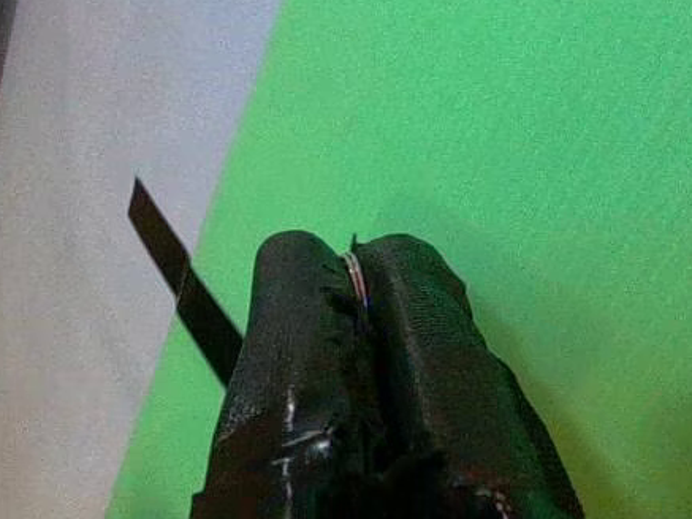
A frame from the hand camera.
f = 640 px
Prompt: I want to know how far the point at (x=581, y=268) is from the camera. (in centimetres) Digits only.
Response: 10.9

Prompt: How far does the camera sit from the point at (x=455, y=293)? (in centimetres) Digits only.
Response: 9.4

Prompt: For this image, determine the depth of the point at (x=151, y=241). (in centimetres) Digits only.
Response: 24.2

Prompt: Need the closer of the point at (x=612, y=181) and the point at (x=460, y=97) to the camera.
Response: point at (x=612, y=181)

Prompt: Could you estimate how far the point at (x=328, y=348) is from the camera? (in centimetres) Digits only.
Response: 6.8

